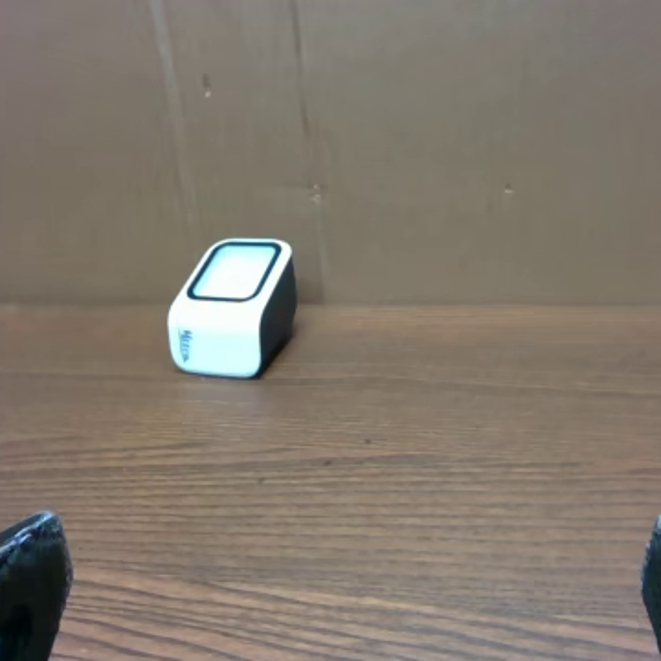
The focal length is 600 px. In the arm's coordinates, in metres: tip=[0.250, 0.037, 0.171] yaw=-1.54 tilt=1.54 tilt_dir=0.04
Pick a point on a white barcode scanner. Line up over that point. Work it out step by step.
White barcode scanner: at (234, 309)
Where the gripper would land: below the picture
Gap right in the picture: about -0.116 m
Gap up in the picture: about 0.392 m
Picture right, in the arm's axes = (cos(yaw), sin(yaw)) = (cos(-1.54), sin(-1.54)) = (0.031, -1.000)
Picture up, in the arm's axes = (-sin(yaw), cos(yaw)) = (1.000, 0.031)
Move = gap right * picture right + gap up * picture up = -0.116 * (0.031, -1.000) + 0.392 * (1.000, 0.031) = (0.388, 0.128) m
Target = tip + move = (0.250, 0.037) + (0.388, 0.128) = (0.638, 0.165) m
Length of the move = sqrt(0.388^2 + 0.128^2) = 0.409 m
Lined up to begin with (within 0.02 m)? 0.409 >= 0.02, so no
